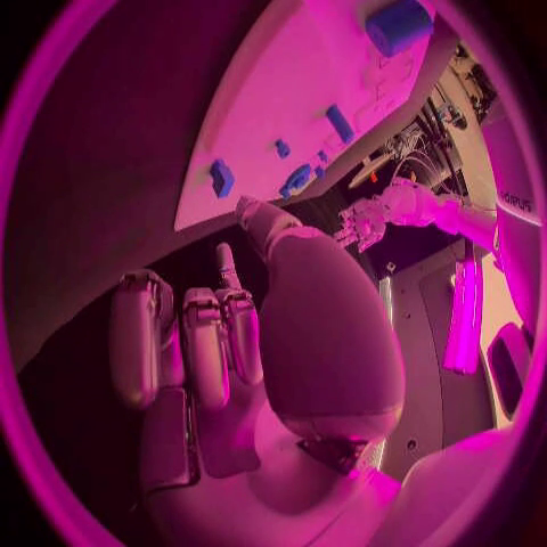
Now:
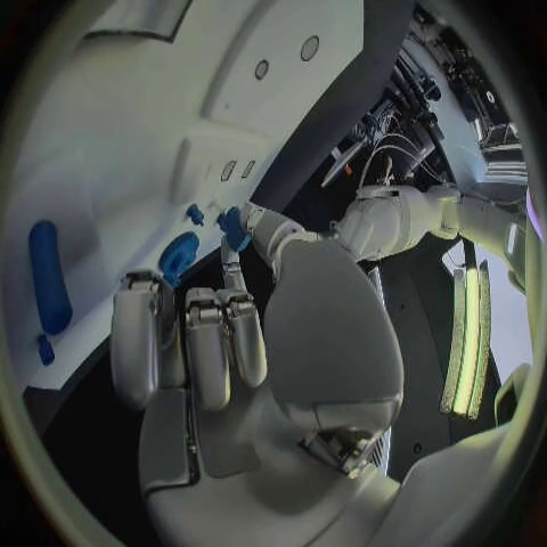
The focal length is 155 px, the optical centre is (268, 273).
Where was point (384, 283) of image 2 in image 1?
[394, 294]
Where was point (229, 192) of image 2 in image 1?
[330, 153]
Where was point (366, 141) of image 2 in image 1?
[393, 155]
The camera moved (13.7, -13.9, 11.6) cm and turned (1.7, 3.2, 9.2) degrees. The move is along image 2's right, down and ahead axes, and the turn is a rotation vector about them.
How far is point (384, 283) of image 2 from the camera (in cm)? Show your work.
In image 1: (394, 294)
Lens distortion: too large to triangulate
Depth ≈ 211.3 cm
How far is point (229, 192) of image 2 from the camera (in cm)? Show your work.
In image 1: (330, 153)
Lens distortion: too large to triangulate
Depth ≈ 18.8 cm
